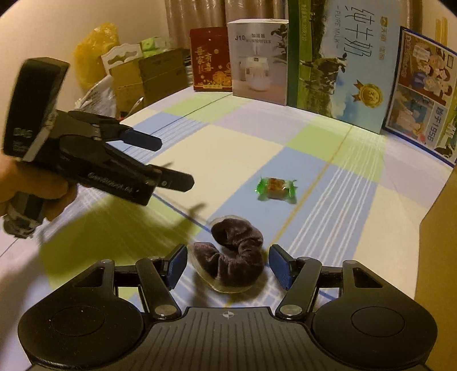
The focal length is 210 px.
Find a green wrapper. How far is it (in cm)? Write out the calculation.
Pixel: (276, 188)
Endpoints: (256, 187), (295, 190)
Size in pixels = √((295 - 256)² + (190 - 187)²) = 39 px
Actual size ≈ 4.3 cm
Depth = focal length · actual size / size in pixels = 210 · 4.3 / 39 = 23.2 cm
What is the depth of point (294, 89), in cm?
37.7
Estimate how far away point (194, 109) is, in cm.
42.5
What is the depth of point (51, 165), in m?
0.13
